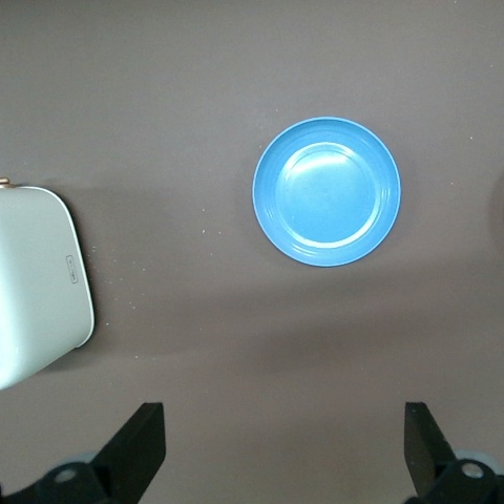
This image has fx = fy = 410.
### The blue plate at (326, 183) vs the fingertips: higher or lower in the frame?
higher

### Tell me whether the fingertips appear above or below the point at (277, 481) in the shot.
above

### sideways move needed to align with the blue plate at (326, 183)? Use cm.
right by 2.9cm

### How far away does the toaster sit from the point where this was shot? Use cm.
45.2cm

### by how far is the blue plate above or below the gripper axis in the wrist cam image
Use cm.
up by 12.8cm

